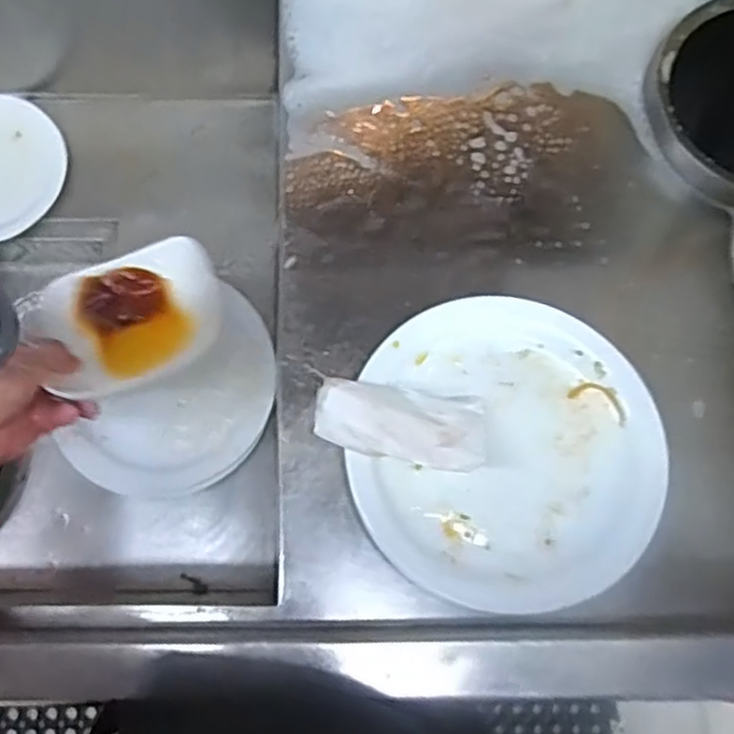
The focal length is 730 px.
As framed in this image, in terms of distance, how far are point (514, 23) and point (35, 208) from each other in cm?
53.2

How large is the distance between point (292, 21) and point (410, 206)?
206 millimetres

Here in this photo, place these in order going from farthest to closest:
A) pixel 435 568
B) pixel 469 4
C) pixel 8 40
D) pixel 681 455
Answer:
pixel 8 40
pixel 469 4
pixel 681 455
pixel 435 568

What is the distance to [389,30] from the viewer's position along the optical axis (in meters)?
0.668

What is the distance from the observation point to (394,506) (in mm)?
548

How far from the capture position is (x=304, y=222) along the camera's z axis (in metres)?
0.612

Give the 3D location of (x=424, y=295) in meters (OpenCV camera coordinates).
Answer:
(0.047, -0.060, 0.622)

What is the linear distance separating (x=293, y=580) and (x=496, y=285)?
294 millimetres

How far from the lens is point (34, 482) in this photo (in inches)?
28.89

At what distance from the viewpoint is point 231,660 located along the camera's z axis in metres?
0.480

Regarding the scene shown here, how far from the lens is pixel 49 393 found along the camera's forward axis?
53.1 cm

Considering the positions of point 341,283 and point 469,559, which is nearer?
point 469,559

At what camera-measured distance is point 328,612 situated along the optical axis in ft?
1.762

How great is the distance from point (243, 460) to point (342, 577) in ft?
0.711

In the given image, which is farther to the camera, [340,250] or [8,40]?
[8,40]

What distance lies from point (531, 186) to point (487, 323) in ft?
0.471

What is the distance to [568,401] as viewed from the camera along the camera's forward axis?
588 mm

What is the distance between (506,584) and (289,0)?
1.752 feet

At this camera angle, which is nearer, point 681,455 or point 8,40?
point 681,455

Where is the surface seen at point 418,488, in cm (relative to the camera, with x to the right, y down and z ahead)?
(3.7, 9.2, 56.1)

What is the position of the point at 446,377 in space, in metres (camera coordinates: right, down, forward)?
(0.060, 0.008, 0.579)

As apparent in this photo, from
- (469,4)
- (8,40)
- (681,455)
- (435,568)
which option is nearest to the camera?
(435,568)

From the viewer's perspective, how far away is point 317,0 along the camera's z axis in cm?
66.0
